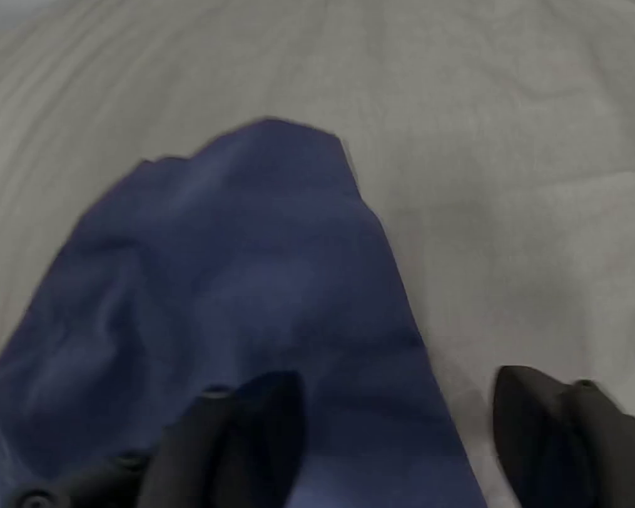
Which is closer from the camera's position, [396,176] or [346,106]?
[396,176]

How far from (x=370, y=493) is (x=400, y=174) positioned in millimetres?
129

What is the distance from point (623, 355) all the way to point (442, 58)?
188 mm

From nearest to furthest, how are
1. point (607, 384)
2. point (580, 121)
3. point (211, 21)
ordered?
point (607, 384), point (580, 121), point (211, 21)

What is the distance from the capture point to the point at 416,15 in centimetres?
21.2

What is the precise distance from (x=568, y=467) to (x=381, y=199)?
12.0cm

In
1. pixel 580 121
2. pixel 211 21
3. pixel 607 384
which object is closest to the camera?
pixel 607 384

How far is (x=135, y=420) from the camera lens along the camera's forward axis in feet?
0.454

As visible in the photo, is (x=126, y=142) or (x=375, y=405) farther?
(x=126, y=142)

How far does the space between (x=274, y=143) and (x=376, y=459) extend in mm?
143

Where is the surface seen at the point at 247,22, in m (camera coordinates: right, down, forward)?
(-0.067, -0.183, 0.248)

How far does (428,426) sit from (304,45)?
0.757 ft

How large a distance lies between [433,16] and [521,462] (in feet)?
0.880

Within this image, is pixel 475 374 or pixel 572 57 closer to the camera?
pixel 475 374

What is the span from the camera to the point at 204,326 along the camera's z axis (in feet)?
0.494

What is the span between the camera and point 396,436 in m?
0.112

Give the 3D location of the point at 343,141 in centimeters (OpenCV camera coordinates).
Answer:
(1.2, -5.4, 16.7)

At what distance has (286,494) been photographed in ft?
0.320

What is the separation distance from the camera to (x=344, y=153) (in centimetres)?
16.3

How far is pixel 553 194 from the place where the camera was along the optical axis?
130 mm

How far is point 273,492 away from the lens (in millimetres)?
89

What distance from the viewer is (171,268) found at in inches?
6.55

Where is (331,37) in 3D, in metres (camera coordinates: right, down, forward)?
(0.003, -0.146, 0.214)
